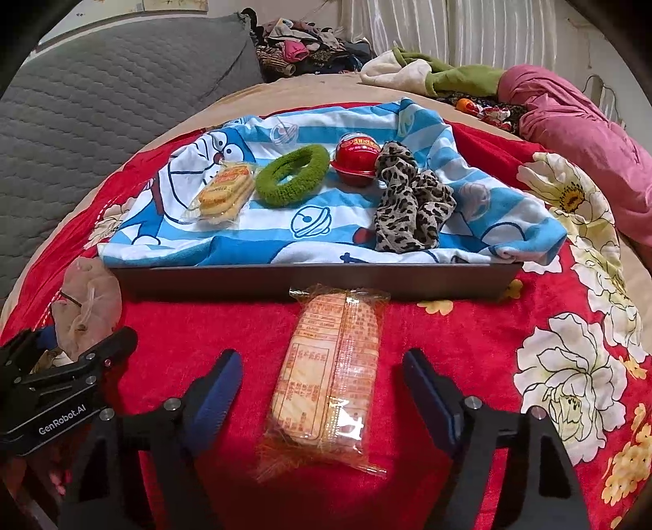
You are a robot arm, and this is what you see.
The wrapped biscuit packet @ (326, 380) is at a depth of 9.2 cm.
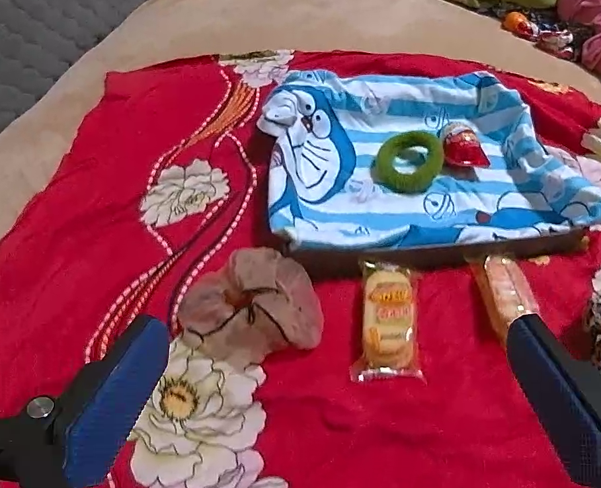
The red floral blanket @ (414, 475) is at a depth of 23.1 cm.
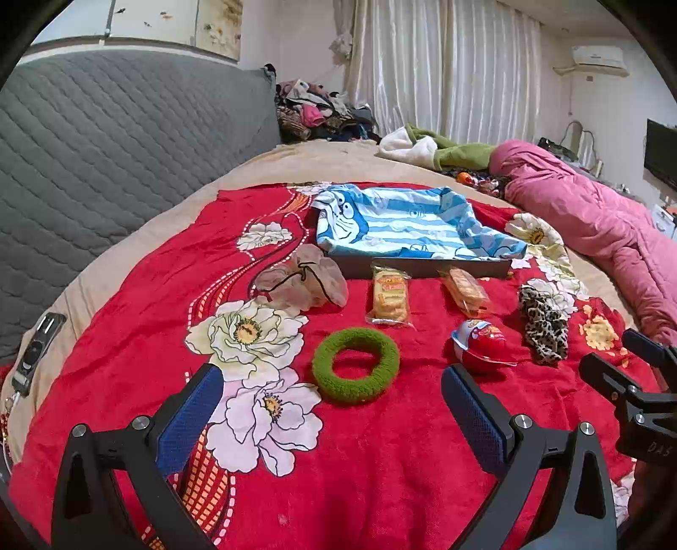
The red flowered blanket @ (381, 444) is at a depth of 17.2 cm.
